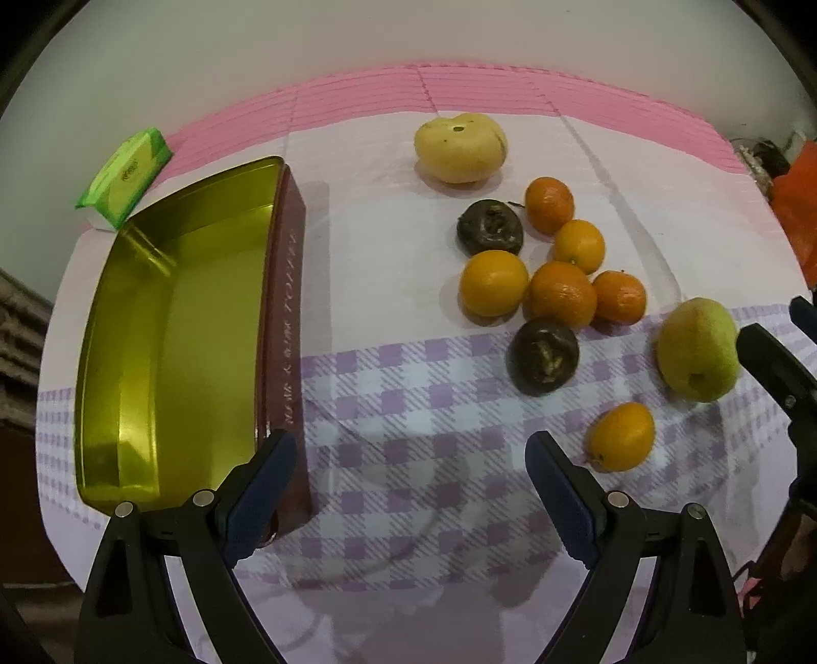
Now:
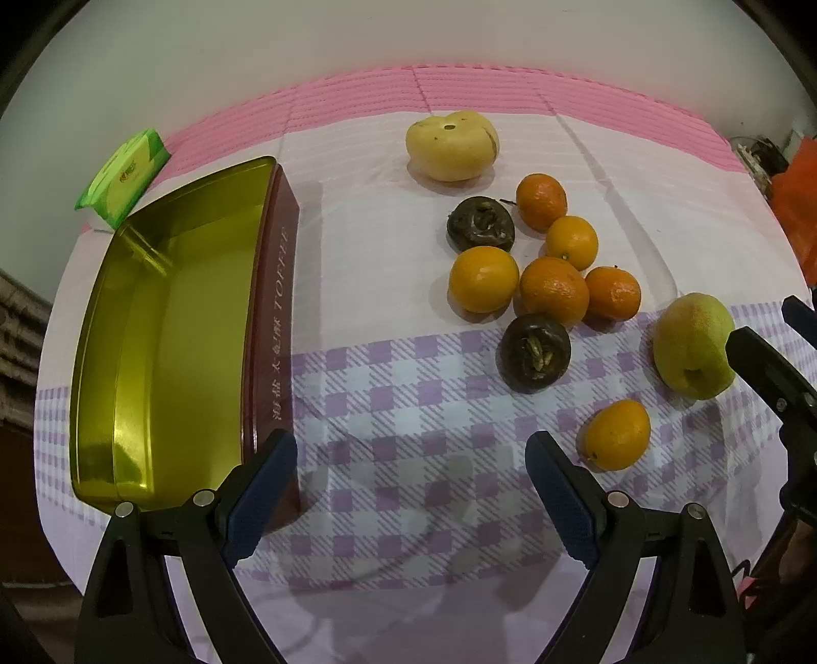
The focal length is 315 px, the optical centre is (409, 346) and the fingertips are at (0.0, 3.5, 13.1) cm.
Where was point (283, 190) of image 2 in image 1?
[291, 191]
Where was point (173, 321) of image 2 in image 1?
[178, 321]
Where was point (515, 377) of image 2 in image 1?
[525, 380]
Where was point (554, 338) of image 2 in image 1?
[564, 342]
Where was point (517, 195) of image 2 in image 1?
[525, 199]
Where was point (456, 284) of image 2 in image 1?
[466, 287]
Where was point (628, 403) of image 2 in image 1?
[633, 405]
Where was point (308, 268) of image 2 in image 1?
[315, 270]
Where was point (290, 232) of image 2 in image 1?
[298, 233]
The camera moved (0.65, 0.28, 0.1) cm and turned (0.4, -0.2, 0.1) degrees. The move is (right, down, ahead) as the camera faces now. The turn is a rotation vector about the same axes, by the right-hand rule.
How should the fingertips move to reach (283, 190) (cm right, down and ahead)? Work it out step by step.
Match in image 1: (291, 191)
Lens distortion: too large to triangulate
Depth by eye ≈ 18.4 cm
Right of the camera ≈ -8.6 cm
Down from the camera ≈ -10.6 cm
From the fingertips = (right, down, depth) − fingertips = (-8.6, -10.6, 18.4) − (0.0, 3.5, 13.1) = (-8.6, -14.1, 5.3) cm
Between the fingers? no
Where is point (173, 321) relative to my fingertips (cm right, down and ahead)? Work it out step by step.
Match in image 1: (178, 321)
Lens distortion: too large to triangulate
Depth by eye ≈ 19.2 cm
Right of the camera ≈ -18.2 cm
Down from the camera ≈ -1.9 cm
From the fingertips = (right, down, depth) − fingertips = (-18.2, -1.9, 19.2) − (0.0, 3.5, 13.1) = (-18.2, -5.4, 6.1) cm
Between the fingers? no
